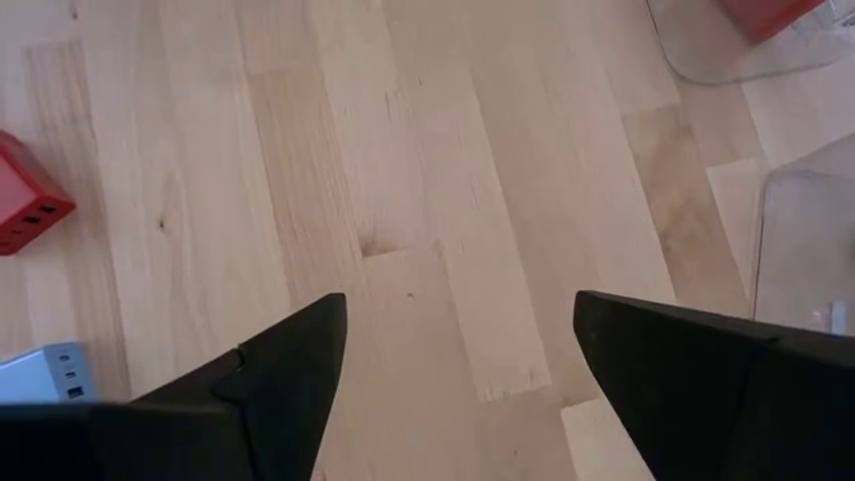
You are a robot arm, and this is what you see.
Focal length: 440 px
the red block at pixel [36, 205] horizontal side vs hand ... left
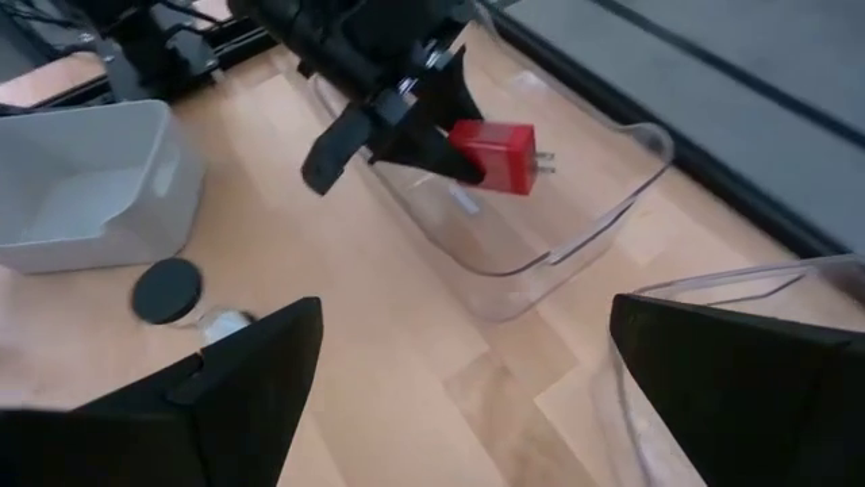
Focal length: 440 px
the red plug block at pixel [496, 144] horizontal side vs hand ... right
